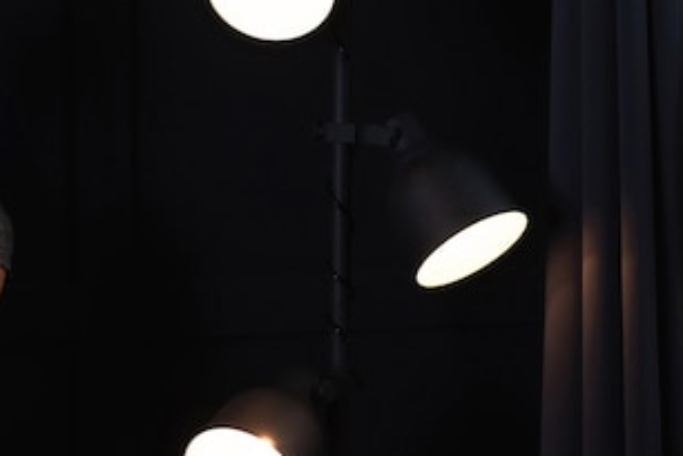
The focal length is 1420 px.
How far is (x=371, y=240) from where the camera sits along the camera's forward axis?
2.51 metres

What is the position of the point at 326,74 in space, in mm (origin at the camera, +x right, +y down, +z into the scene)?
(-26, -264, 2467)

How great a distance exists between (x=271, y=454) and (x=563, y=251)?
1.71 ft

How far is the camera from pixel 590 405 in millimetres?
1984

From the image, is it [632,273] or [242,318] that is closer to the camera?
[632,273]

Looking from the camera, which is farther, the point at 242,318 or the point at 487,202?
the point at 242,318

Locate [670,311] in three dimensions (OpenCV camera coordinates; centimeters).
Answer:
(46, 12, 202)

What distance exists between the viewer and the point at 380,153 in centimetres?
251

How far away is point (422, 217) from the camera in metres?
1.77

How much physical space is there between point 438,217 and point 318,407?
1.09 feet

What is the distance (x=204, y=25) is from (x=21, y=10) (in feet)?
1.03

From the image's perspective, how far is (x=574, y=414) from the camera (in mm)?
2010

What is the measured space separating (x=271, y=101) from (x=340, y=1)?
1.84ft

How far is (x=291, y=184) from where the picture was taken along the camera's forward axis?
2.46 meters

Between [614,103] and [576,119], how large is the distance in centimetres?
6

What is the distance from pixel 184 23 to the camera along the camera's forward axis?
238 cm

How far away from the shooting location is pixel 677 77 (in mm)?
2029

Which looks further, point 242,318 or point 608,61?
point 242,318

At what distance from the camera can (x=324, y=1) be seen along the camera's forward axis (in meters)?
1.84

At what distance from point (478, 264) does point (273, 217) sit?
0.63 meters

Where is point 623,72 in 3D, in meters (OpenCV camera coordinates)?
(0.38, -0.21, 1.99)
